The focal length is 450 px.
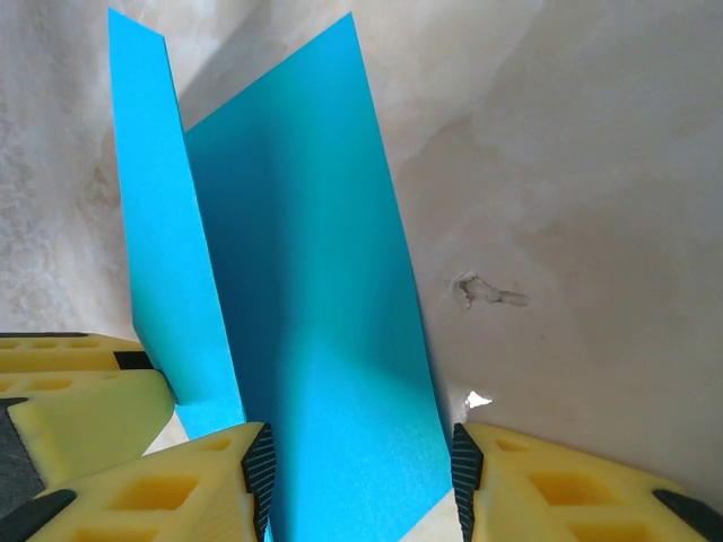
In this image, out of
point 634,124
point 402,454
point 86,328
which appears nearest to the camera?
point 634,124

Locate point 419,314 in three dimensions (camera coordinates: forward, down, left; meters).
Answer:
(0.092, 0.008, -0.012)

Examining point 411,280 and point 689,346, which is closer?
point 689,346

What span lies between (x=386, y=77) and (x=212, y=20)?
6.0 cm

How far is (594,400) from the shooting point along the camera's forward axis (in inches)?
2.86

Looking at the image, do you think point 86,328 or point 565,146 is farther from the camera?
point 86,328

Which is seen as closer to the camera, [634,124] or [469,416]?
[634,124]

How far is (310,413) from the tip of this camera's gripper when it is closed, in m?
0.04

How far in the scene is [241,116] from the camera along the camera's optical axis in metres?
0.12

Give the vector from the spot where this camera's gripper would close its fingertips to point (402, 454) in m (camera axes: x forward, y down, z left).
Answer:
(0.012, 0.007, -0.009)

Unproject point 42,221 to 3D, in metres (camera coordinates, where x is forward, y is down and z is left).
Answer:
(0.268, -0.033, 0.195)

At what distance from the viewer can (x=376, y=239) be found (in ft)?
0.31

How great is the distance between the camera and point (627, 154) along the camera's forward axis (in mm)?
61

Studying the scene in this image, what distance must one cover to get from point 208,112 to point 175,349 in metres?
0.07

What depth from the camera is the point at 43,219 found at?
26.5 centimetres

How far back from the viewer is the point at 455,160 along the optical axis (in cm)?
7.9

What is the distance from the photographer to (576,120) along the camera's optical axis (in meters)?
0.06

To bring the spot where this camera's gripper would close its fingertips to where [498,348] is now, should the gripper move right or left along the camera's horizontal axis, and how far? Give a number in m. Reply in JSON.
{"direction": "right", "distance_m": 0.025}

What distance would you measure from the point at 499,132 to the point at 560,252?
0.02 m

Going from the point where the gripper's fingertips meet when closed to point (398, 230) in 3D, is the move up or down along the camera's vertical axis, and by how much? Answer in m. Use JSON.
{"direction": "up", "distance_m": 0.044}

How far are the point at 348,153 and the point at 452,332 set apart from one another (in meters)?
0.04

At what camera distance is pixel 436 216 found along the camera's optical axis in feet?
0.28

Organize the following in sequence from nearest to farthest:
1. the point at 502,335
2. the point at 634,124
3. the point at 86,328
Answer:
the point at 634,124 → the point at 502,335 → the point at 86,328

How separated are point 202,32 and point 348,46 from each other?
0.05 m

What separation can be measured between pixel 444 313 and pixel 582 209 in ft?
0.11

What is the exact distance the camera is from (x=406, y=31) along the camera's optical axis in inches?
3.09

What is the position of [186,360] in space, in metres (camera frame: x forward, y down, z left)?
(0.125, 0.024, 0.049)
